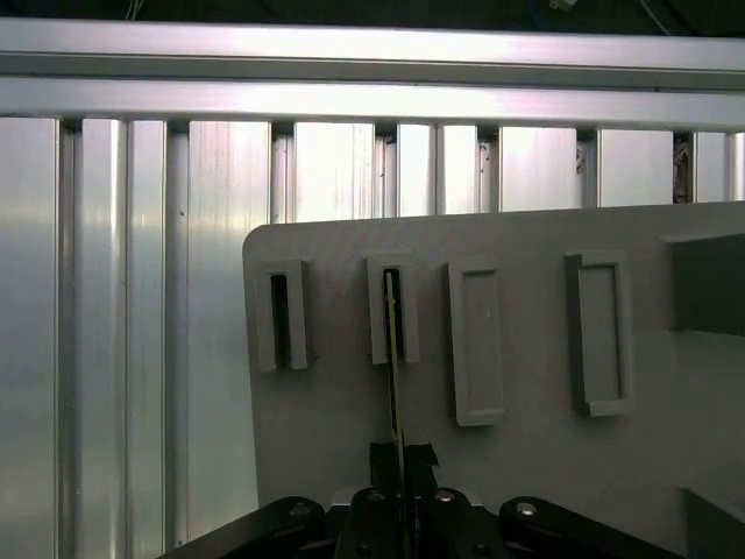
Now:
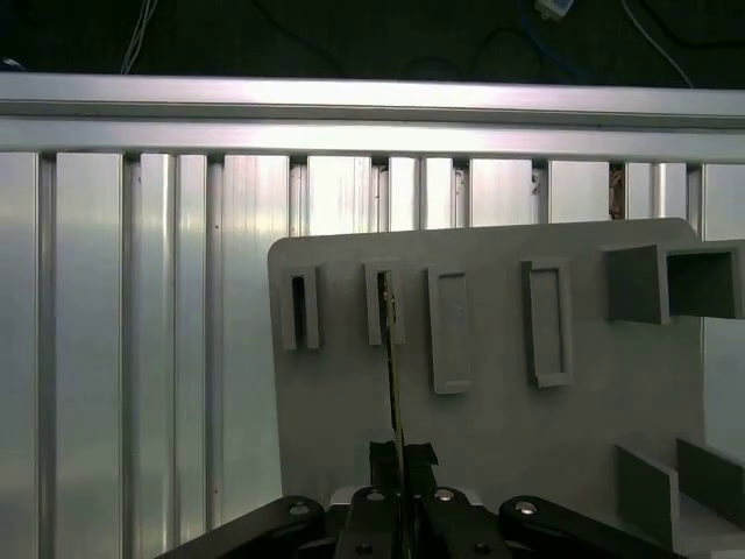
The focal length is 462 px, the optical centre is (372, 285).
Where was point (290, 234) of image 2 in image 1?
[272, 221]
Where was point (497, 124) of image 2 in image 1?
[532, 84]
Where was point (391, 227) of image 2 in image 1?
[400, 212]
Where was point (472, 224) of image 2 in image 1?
[501, 208]
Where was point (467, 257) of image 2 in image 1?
[497, 250]
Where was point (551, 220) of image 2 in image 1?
[600, 204]
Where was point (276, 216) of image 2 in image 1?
[255, 197]
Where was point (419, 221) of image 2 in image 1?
[435, 205]
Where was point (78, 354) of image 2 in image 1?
[1, 374]
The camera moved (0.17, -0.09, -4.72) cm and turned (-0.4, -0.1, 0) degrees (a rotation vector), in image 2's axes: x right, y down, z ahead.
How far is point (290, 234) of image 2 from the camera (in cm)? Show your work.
Same point in image 1: (272, 221)
Lens distortion: small
Without the rotation = (272, 221) rotated by (0.4, 0.1, 0) degrees = (273, 218)
Parallax in x = 273 - 290 = -17 px
Pixels from centre = 273 - 372 = -99 px
Depth = (focal length * move right - pixels from centre * move ahead) / parallax = (462 * 0.17 - (-99) * (-4.72)) / (-17) = (78.54 - 467.28) / (-17) = -388.74 / (-17) = 22.9 cm
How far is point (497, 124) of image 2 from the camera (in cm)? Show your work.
Same point in image 1: (532, 84)
Lens distortion: small
Without the rotation = (532, 84) rotated by (0.4, 0.1, 0) degrees = (533, 80)
Parallax in y = 80 - 124 = -44 px
Pixels from centre = 80 - 285 = -205 px
Depth = (focal length * move down - pixels from centre * move ahead) / parallax = (462 * (-0.09) - (-205) * (-4.72)) / (-44) = (-41.58 - 967.6) / (-44) = -1009.18 / (-44) = 22.9 cm
